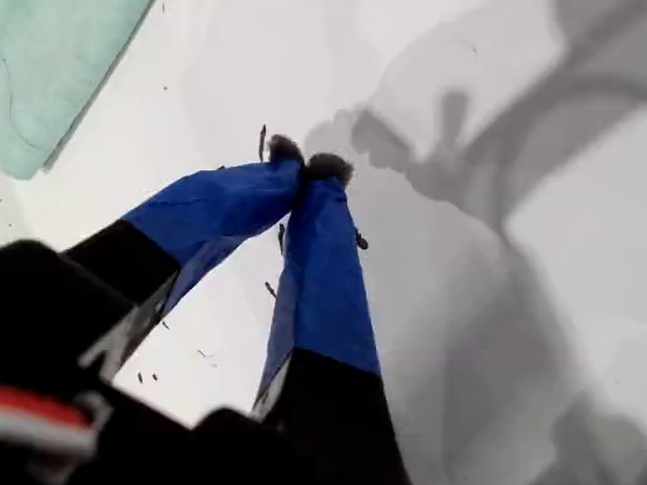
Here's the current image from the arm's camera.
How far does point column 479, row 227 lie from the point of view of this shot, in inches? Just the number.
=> 5.9
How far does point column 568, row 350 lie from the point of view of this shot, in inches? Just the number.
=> 5.7
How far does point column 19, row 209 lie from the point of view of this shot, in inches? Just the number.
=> 11.8
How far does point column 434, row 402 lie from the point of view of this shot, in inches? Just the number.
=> 6.7
